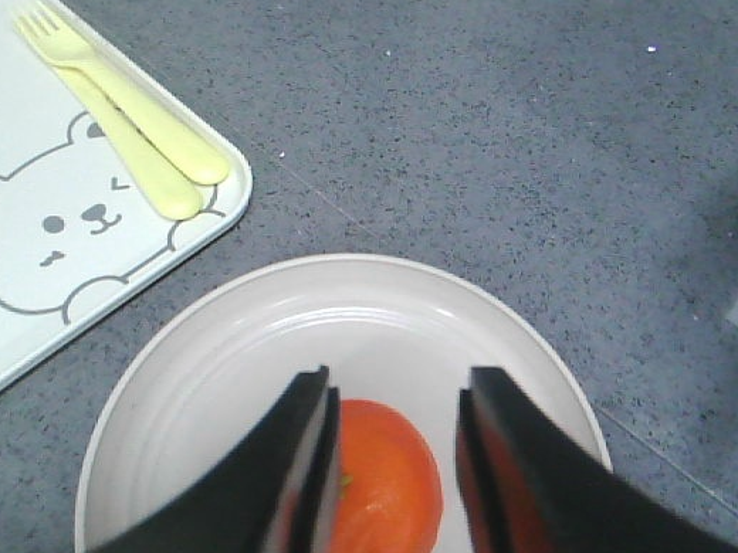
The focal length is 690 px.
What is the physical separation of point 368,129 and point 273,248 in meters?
0.096

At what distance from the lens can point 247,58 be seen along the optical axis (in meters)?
0.412

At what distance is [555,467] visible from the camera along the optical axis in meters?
0.084

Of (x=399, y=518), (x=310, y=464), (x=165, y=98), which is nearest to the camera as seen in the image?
(x=310, y=464)

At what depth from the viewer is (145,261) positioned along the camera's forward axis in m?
0.330

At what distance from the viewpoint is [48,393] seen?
0.976ft

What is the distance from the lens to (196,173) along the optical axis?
1.148 ft

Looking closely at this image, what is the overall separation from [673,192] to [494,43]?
14.7cm

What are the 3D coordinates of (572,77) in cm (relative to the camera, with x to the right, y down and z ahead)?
(12.8, -12.6, 43.0)

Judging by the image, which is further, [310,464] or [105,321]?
[105,321]

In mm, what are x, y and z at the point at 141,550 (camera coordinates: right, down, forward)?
(-21, 26, 68)

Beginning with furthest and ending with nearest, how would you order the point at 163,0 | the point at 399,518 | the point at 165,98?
the point at 163,0, the point at 165,98, the point at 399,518

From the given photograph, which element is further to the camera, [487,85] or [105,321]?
[487,85]

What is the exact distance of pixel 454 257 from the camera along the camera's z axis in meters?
0.351

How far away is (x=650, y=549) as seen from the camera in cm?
6.7

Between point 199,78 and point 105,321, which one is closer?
point 105,321

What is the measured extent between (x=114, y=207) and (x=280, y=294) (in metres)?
0.100

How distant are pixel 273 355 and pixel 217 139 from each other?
120 mm

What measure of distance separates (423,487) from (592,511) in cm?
16.8

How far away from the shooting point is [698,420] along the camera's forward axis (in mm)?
316

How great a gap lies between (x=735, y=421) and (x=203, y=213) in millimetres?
270

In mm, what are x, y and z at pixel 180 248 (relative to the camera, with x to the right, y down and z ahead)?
(-86, -13, 323)

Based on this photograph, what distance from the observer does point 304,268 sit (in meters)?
0.308
